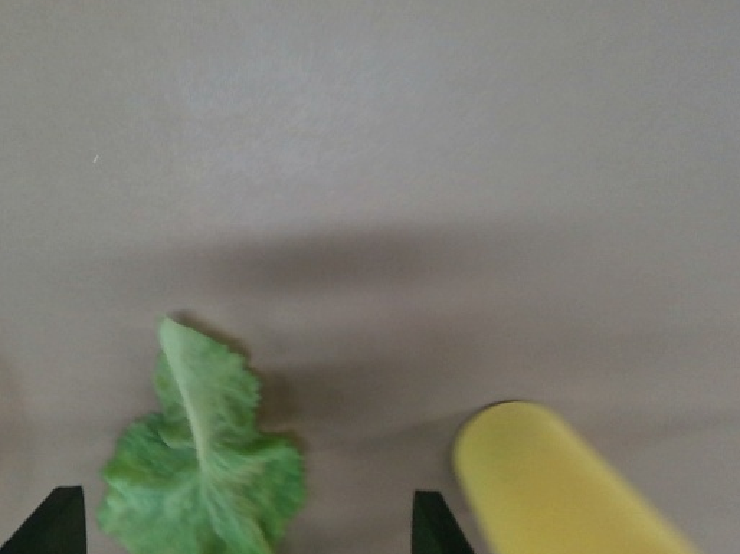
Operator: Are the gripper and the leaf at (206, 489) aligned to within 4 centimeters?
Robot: no
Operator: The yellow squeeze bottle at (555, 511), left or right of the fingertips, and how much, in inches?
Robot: 4.5 inches to the right
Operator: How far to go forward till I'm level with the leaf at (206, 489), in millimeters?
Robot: approx. 143 millimeters
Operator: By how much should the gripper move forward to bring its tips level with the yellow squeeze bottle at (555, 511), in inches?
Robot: approx. 2.0 inches
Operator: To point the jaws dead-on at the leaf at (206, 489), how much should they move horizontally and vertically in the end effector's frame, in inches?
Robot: 1.4 inches to the left, 2.5 inches down
